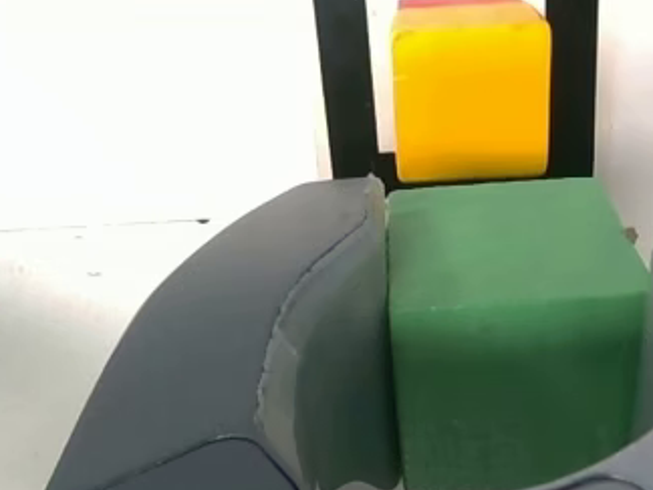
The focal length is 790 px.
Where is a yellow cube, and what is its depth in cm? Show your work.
Position in the image: (470, 55)
Opposite edges: (393, 92), (548, 84)
Apparent span = √((548 - 393)² + (92 - 84)²) = 155 px
Real span ≈ 3.9 cm
Depth = focal length · real span / apparent span = 790 · 3.9 / 155 = 19.9 cm
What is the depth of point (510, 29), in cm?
19.5
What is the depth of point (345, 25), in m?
0.274
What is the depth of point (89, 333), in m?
0.330
